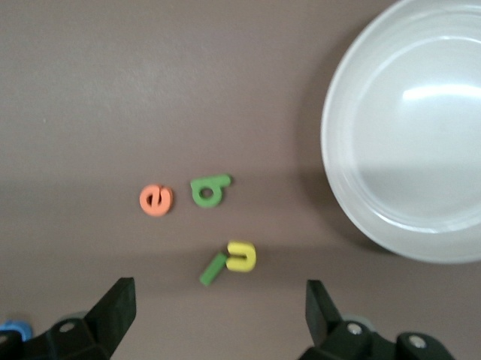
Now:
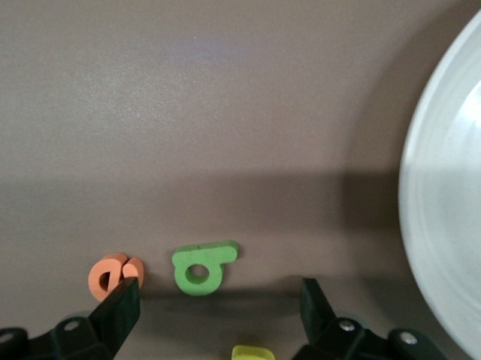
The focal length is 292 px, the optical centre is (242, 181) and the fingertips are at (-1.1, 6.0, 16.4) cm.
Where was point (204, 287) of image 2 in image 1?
[211, 202]
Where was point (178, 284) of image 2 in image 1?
[194, 200]
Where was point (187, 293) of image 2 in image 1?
[200, 206]
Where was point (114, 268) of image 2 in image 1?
[155, 193]
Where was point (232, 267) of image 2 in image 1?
[228, 190]
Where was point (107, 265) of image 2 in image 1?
[151, 189]
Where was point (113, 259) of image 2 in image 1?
[153, 187]
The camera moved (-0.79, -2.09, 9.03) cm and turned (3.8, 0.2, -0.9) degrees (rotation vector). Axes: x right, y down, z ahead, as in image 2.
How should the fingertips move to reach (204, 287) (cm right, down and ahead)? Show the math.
Same point in image 1: (211, 202)
Lens distortion: small
Corrected for the turn = (211, 202) rotated by (-3.8, -0.2, 0.9) degrees = (209, 221)
Parallax in y = 221 - 287 = -66 px
Pixels from centre = 221 - 181 = 40 px
Depth = (focal length · move down - pixels from centre · move ahead) / parallax = (292 · (-2.09) - 40 · 9.03) / (-66) = (-610.28 - 361.2) / (-66) = -971.48 / (-66) = 14.7 cm
Right of the camera = (x - centre x) · depth / focal length = (204 - 242) · 14.7 / 292 = -1.9 cm
Down from the camera = (y - centre y) · depth / focal length = (287 - 181) · 14.7 / 292 = 5.3 cm
From the fingertips = (right, down, depth) - fingertips = (-1.9, 5.3, 14.7) - (-1.1, 6.0, 16.4) = (-0.8, -0.7, -1.7) cm
If I closed now, would that point be between the fingertips? yes
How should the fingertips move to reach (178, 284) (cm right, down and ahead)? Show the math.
Same point in image 1: (194, 200)
Lens distortion: small
Corrected for the turn = (194, 200) rotated by (-3.8, -0.2, 0.9) degrees = (192, 219)
Parallax in y = 219 - 284 = -65 px
Pixels from centre = 219 - 181 = 38 px
Depth = (focal length · move down - pixels from centre · move ahead) / parallax = (292 · (-2.09) - 38 · 9.03) / (-65) = (-610.28 - 343.14) / (-65) = -953.42 / (-65) = 14.7 cm
Right of the camera = (x - centre x) · depth / focal length = (178 - 242) · 14.7 / 292 = -3.2 cm
Down from the camera = (y - centre y) · depth / focal length = (284 - 181) · 14.7 / 292 = 5.2 cm
From the fingertips = (right, down, depth) - fingertips = (-3.2, 5.2, 14.7) - (-1.1, 6.0, 16.4) = (-2.1, -0.8, -1.7) cm
If I closed now, would that point be between the fingertips? maybe
